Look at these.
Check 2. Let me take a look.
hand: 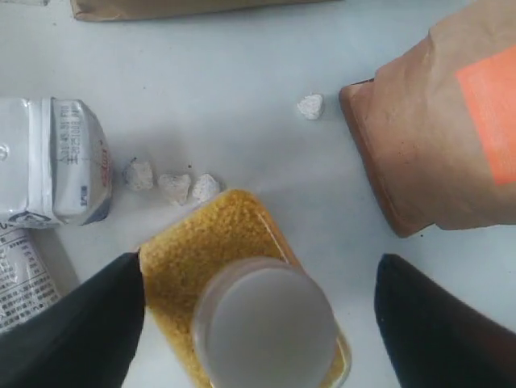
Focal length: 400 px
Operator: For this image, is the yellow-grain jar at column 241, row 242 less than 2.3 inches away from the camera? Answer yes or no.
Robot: no
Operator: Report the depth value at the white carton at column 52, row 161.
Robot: about 5.8 inches
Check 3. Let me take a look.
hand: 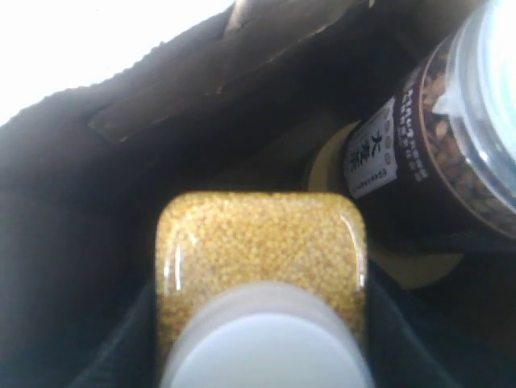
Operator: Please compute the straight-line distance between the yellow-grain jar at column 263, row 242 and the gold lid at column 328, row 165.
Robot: about 4.6 inches
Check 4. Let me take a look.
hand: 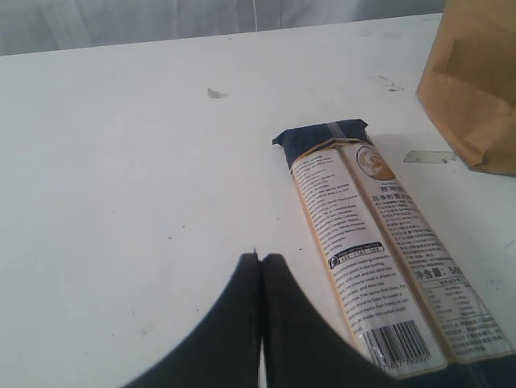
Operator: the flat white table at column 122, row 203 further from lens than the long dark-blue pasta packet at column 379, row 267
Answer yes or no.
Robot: yes
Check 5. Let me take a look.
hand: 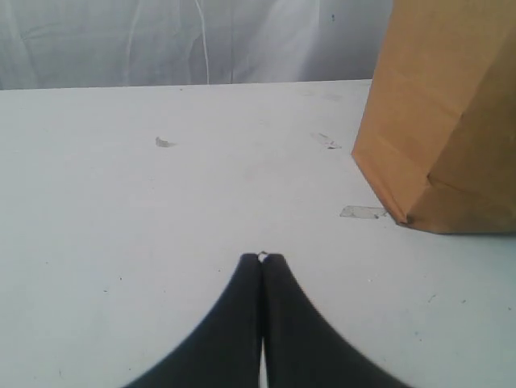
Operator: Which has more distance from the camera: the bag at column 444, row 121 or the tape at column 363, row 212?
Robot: the tape
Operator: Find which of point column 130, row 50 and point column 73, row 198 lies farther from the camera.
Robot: point column 130, row 50
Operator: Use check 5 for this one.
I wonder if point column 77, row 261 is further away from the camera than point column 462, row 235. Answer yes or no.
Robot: no
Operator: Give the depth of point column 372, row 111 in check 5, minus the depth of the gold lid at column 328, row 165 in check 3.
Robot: 9.2 inches
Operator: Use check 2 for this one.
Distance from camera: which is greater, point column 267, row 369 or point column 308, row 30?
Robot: point column 308, row 30
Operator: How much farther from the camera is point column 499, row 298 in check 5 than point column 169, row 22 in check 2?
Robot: 2.1 inches
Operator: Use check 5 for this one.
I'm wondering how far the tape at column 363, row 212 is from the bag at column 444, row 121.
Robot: about 5.0 inches
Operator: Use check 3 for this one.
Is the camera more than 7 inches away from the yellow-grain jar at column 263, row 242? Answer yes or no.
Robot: no
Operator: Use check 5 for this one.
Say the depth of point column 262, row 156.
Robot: about 20.1 inches
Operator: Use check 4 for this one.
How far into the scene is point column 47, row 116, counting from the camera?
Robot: about 19.1 inches
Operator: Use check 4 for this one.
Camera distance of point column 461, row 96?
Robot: about 15.0 inches
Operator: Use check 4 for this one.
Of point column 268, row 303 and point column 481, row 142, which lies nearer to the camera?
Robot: point column 268, row 303
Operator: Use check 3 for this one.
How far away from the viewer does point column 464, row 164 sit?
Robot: about 4.1 inches
